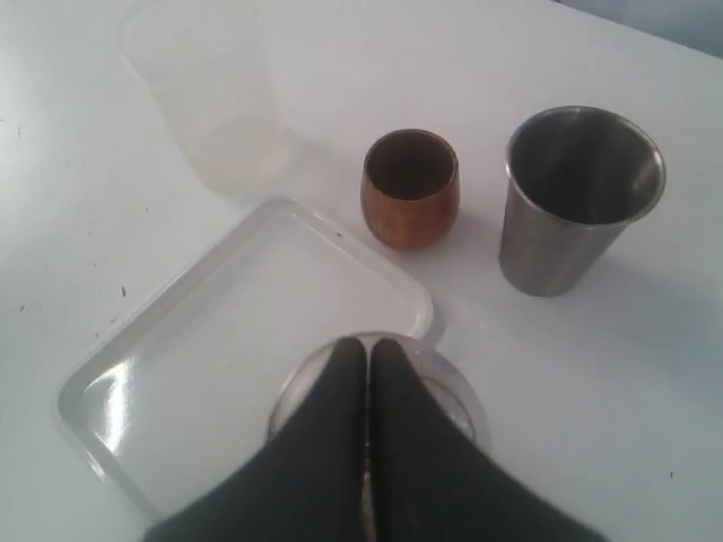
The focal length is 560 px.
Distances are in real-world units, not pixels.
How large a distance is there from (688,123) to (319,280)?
1.100ft

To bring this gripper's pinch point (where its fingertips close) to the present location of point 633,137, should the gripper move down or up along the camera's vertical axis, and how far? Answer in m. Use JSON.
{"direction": "up", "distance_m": 0.095}

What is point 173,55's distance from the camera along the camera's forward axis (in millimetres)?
426

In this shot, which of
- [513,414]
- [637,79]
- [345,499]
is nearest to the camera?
[345,499]

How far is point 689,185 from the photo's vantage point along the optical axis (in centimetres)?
47.7

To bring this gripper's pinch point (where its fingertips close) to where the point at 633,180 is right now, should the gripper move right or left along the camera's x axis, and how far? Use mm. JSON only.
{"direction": "right", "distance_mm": 148}

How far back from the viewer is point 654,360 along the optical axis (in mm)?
398

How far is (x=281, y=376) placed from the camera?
40.1 cm

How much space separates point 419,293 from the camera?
422 mm

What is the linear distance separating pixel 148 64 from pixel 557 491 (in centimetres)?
38.0

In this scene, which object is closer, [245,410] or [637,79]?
[245,410]

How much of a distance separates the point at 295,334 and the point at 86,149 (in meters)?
0.276

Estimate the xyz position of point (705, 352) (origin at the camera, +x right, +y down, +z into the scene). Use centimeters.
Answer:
(21.0, 7.4, 39.9)

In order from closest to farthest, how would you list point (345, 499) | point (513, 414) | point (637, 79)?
1. point (345, 499)
2. point (513, 414)
3. point (637, 79)

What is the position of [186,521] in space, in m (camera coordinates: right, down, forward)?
(-0.021, 0.029, 0.062)

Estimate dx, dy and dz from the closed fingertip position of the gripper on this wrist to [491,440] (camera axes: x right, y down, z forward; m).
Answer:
(0.067, 0.093, 0.256)

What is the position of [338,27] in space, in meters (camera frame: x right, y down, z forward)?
(-0.045, -0.214, 0.599)

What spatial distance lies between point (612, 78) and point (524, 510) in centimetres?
54.0

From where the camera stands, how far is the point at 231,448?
0.379 meters

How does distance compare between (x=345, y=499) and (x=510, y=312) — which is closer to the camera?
(x=345, y=499)

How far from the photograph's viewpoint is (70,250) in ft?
1.545

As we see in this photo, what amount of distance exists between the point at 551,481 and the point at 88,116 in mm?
494

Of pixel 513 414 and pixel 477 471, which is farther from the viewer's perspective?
pixel 513 414

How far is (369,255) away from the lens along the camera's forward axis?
1.452 ft

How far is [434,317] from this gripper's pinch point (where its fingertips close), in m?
0.304

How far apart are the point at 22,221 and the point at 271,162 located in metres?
0.213

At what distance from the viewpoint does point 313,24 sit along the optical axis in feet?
1.980
